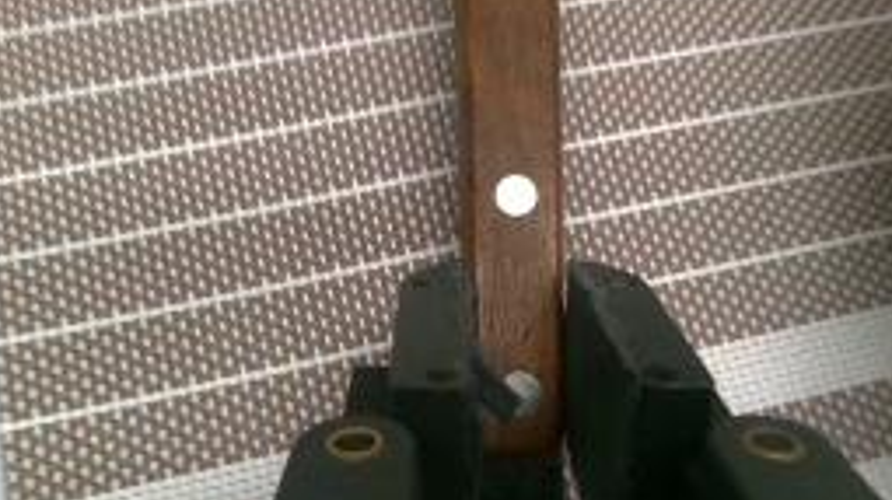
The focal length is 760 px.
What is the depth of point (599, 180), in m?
0.124
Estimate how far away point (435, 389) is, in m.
0.073
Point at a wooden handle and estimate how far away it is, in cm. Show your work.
Location: (526, 232)
Opposite edges: (463, 180), (561, 179)
Span in the image = sqrt((561 - 463)^2 + (180 - 179)^2) = 98 px
Real span: about 1.3 cm
Depth = focal length * real span / span in the image = 760 * 1.3 / 98 = 10.1 cm
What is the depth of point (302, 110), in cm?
12.4
